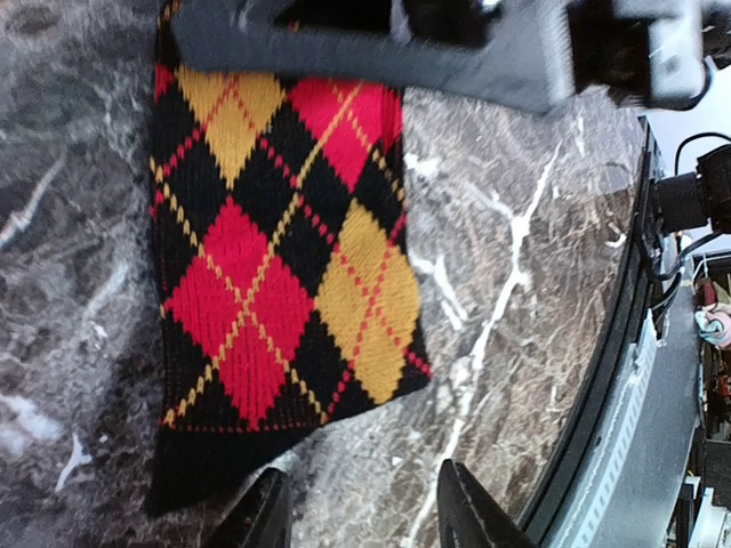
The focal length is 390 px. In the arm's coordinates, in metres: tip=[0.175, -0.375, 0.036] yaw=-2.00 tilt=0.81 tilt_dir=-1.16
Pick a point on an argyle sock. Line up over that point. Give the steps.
Argyle sock: pixel (288, 288)
Where the gripper would land: (315, 457)
Error right in the picture: about -0.014 m
Error up in the picture: about 0.053 m
Picture right, in the arm's axes = (cos(yaw), sin(yaw)) = (cos(-2.00), sin(-2.00)) = (-0.416, -0.909)
Picture up, in the arm's axes = (-sin(yaw), cos(yaw)) = (0.909, -0.416)
Move = error right * picture right + error up * picture up = -0.014 * (-0.416, -0.909) + 0.053 * (0.909, -0.416) = (0.054, -0.009) m
Target = tip + move = (0.175, -0.375) + (0.054, -0.009) = (0.229, -0.384) m
Length of the move = sqrt(0.054^2 + (-0.009)^2) = 0.055 m
Lined up before moving (within 0.02 m)? 0.055 >= 0.02, so no
